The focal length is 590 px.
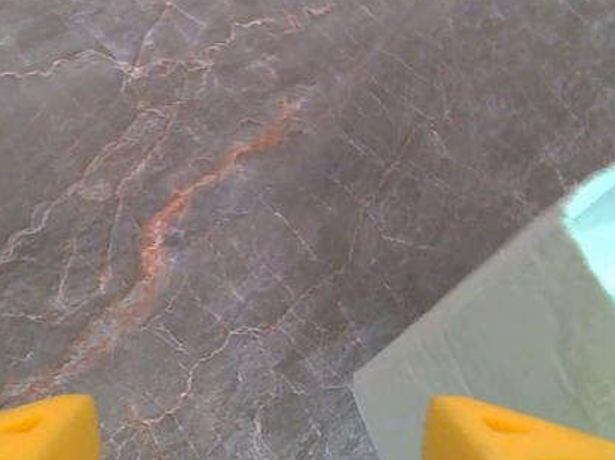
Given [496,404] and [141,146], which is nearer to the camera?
[496,404]

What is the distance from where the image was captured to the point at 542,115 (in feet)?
0.899

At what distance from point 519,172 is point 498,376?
0.503ft

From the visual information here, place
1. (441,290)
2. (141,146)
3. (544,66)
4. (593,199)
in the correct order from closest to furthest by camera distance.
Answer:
(593,199) < (141,146) < (441,290) < (544,66)

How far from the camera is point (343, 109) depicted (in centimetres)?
23.1

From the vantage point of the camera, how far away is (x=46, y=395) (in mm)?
160

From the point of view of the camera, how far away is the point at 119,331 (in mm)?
173

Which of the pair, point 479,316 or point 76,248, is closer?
point 479,316

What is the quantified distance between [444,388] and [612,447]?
0.063 m

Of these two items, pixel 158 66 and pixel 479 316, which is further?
pixel 158 66

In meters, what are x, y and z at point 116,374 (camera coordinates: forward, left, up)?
(0.169, 0.056, -0.043)

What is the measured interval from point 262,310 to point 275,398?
0.028 m

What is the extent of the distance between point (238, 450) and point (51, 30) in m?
0.152

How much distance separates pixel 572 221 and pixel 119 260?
129mm

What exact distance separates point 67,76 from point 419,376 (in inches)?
5.75

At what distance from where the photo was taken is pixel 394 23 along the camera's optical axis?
25.6cm

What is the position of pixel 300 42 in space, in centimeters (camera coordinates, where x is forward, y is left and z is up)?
(23.3, 0.3, 7.6)

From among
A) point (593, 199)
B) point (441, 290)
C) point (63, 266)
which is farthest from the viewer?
point (441, 290)

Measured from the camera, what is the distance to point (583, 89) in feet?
0.953

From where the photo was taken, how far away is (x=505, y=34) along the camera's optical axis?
282 millimetres

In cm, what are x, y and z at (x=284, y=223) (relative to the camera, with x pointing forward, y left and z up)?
(20.6, 0.8, 0.3)

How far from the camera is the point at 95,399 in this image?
0.542ft

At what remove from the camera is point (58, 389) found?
162 mm
